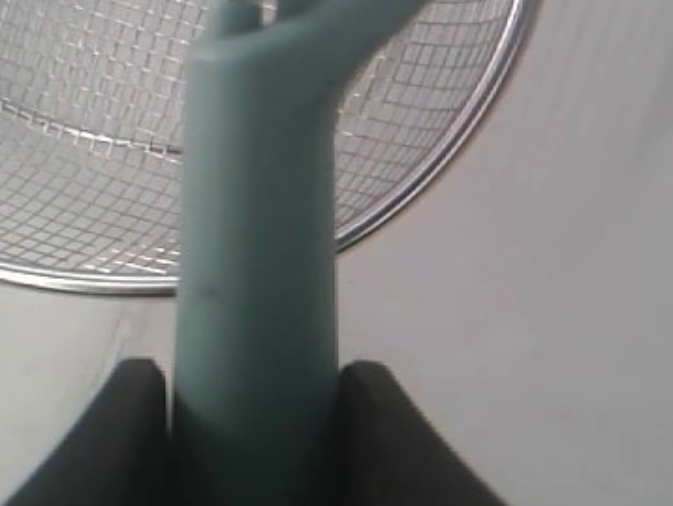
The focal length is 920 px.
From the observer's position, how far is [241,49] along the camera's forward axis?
0.103 metres

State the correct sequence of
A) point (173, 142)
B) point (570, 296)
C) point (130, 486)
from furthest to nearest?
point (173, 142) > point (570, 296) > point (130, 486)

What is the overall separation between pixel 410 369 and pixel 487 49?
10.5cm

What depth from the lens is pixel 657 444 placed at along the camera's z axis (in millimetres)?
270

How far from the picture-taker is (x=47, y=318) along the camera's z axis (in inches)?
12.49

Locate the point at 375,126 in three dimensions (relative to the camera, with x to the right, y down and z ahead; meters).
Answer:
(0.012, -0.039, 0.287)

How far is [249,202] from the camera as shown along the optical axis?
104 mm

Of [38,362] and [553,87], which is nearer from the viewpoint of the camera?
[553,87]

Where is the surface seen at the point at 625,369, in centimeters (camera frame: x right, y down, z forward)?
(8.0, 3.2, 27.2)

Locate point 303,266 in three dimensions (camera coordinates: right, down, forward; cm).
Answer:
(-0.4, 0.1, 10.6)

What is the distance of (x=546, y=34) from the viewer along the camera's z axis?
276 millimetres

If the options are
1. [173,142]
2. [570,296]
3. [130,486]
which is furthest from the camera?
[173,142]

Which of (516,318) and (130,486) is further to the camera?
(516,318)

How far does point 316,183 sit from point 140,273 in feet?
0.476

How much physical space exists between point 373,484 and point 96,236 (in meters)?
0.235

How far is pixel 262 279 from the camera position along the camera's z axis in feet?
0.341

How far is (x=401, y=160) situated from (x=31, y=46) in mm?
151

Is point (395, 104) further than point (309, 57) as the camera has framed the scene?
Yes

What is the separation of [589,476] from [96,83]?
7.77 inches

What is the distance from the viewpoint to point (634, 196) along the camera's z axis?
27.1cm

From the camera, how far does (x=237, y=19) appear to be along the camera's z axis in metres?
0.106

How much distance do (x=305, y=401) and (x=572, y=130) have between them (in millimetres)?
191

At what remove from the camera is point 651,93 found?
0.270m
